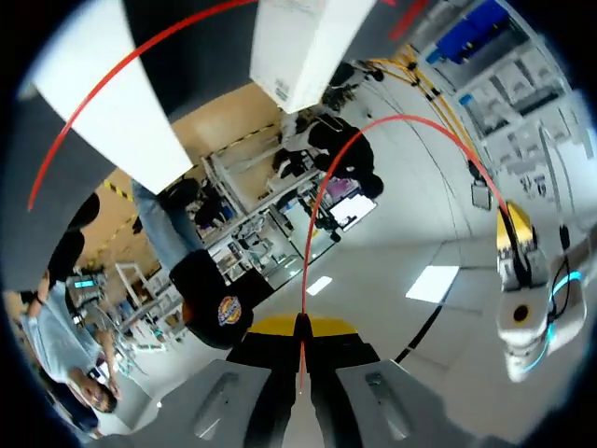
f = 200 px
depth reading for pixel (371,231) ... 14 ft
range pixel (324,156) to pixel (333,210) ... 3 ft
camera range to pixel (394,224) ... 11 ft
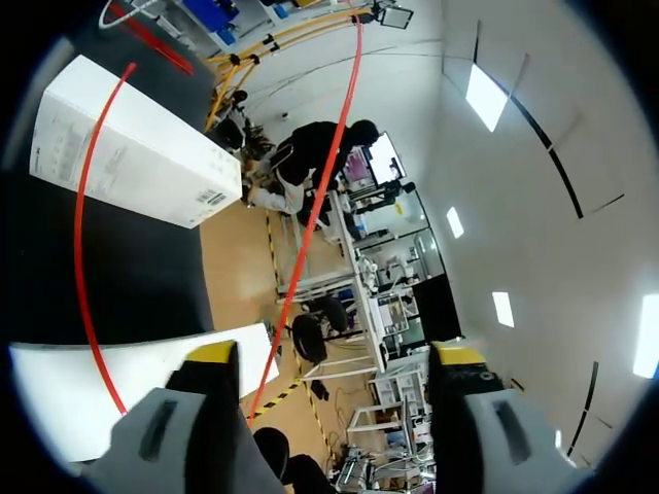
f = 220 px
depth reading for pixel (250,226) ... 6 ft
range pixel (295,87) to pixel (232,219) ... 6 ft
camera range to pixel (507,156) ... 5 ft
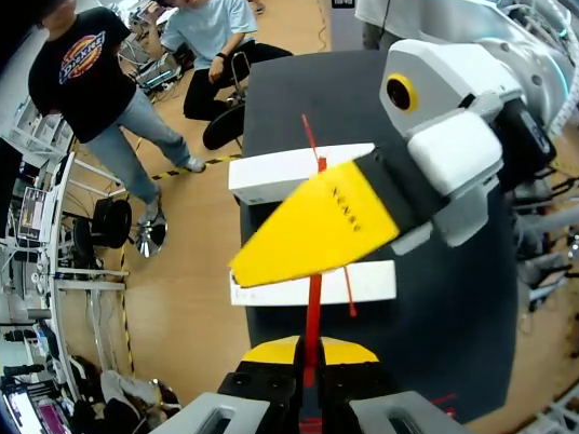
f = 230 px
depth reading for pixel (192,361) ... 4 ft
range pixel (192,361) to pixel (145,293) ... 2 ft
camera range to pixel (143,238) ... 5 ft
